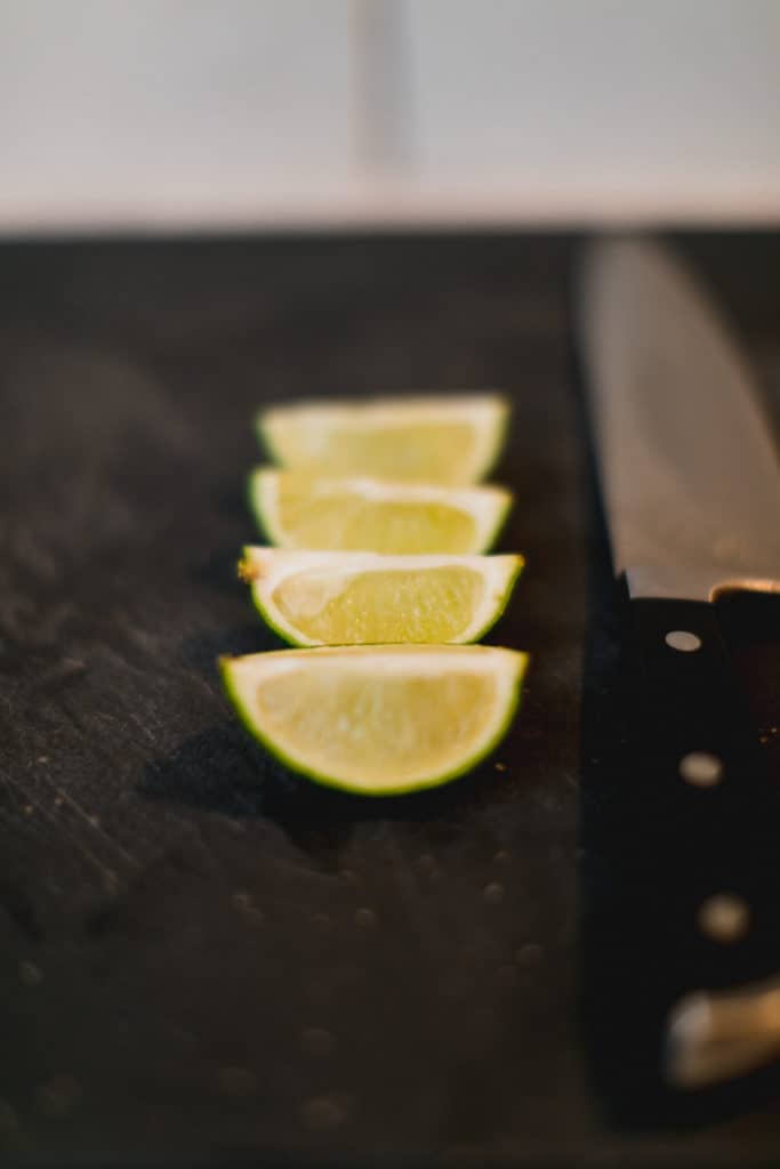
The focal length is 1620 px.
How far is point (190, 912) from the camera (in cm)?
27.6
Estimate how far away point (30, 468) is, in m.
0.40
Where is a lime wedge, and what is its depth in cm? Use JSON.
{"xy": [378, 711], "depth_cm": 28.5}
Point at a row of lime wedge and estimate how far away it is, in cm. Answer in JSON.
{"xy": [380, 591], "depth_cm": 31.4}
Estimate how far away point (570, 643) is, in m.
0.33
